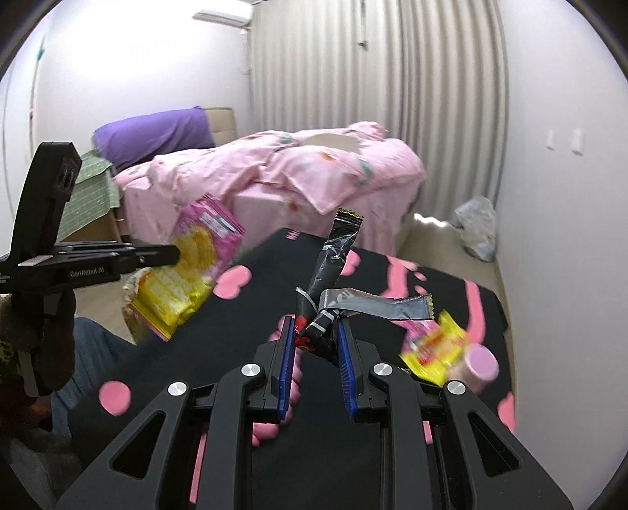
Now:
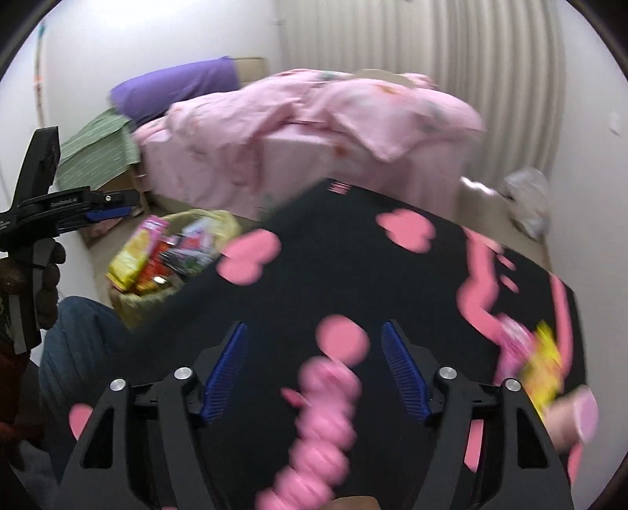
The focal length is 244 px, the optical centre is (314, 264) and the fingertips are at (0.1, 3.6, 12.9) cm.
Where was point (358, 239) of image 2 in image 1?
[303, 269]
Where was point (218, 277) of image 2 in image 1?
[213, 296]
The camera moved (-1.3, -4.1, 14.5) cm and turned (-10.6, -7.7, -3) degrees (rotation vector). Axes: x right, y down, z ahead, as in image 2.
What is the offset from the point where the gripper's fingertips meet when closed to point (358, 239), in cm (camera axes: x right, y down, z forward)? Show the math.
Same point in image 1: (303, 269)
Lens distortion: small
Without the rotation = (303, 269) rotated by (10.6, 7.7, 3) degrees = (337, 224)
Disparity in x = 337 - 358 = -21 px
Pixels from centre = 337 - 314 = 23 px
Depth = (focal length * move right - pixels from centre * move ahead) / disparity = (244 * (-1.3) - 23 * 14.5) / (-21) = (-317.2 - 333.5) / (-21) = -650.7 / (-21) = 31.0 cm
Right of the camera = (x - centre x) * depth / focal length = (358 - 314) * 31.0 / 244 = 5.6 cm
Down from the camera = (y - centre y) * depth / focal length = (239 - 264) * 31.0 / 244 = -3.2 cm
From the fingertips = (right, down, depth) - fingertips = (5.6, -3.2, 31.0) - (0.1, 3.6, 12.9) = (5.5, -6.8, 18.1) cm
Between the fingers? no
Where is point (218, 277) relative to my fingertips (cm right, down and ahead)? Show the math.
Same point in image 1: (213, 296)
Lens distortion: too large to triangulate
Depth: about 25.0 cm
Right of the camera: about -10.4 cm
Down from the camera: about 1.5 cm
From the fingertips = (right, down, depth) - fingertips = (-10.4, 1.5, 25.0) - (0.1, 3.6, 12.9) = (-10.5, -2.1, 12.1) cm
Between the fingers? no
